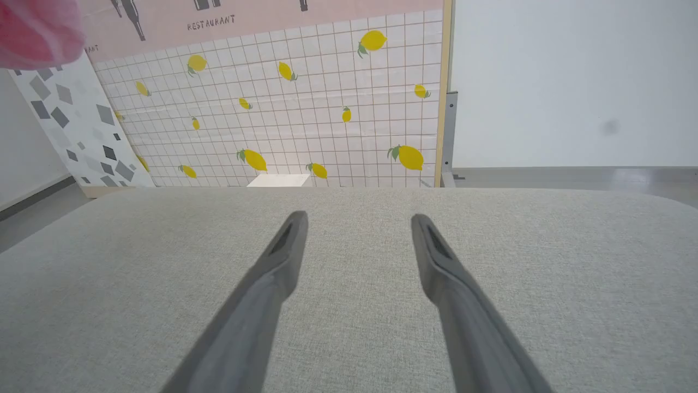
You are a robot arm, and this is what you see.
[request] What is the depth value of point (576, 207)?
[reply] From the lens, point (576, 207) is about 338 millimeters away.
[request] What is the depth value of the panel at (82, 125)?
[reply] From the lens, the panel at (82, 125) is about 1144 millimeters away.
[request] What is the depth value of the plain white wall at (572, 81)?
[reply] From the lens, the plain white wall at (572, 81) is about 828 millimeters away.
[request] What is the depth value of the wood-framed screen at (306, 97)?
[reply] From the lens, the wood-framed screen at (306, 97) is about 881 millimeters away.
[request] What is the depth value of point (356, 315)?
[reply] From the lens, point (356, 315) is about 232 millimeters away.
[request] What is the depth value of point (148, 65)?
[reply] From the lens, point (148, 65) is about 935 millimeters away.
